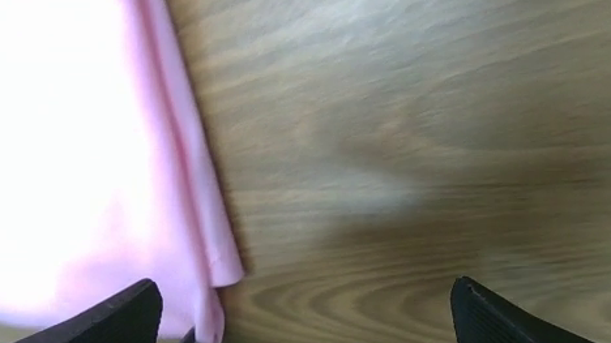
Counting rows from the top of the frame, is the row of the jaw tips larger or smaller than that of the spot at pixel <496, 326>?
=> smaller
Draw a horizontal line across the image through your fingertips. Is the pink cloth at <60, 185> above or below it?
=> above
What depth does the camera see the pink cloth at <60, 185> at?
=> 225 millimetres
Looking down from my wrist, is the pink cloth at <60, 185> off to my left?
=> yes
